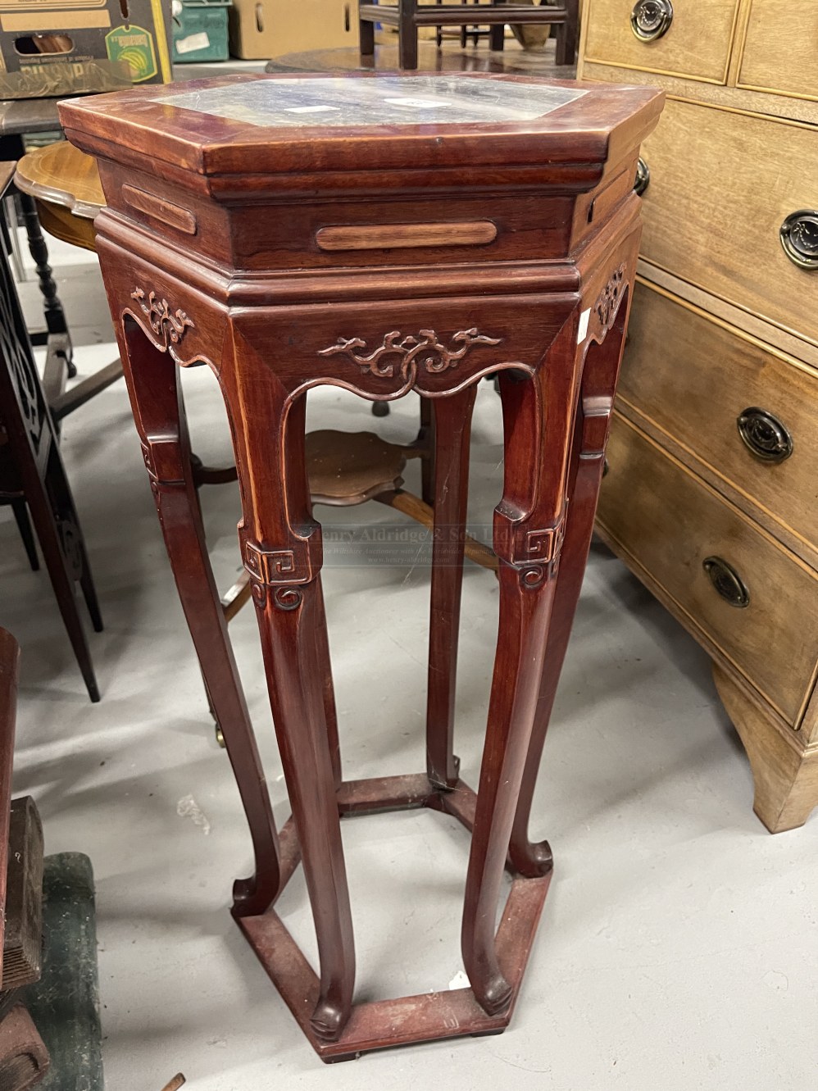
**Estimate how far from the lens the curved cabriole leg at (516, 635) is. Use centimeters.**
The depth is 109.6 cm.

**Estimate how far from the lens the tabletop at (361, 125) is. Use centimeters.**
The depth is 89.9 cm.

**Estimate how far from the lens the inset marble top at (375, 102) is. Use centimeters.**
The depth is 101.4 cm.

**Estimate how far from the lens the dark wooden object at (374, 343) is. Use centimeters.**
The depth is 92.8 cm.

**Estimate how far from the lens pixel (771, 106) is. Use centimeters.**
The depth is 137.7 cm.

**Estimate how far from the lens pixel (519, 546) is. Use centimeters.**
The depth is 103.9 cm.

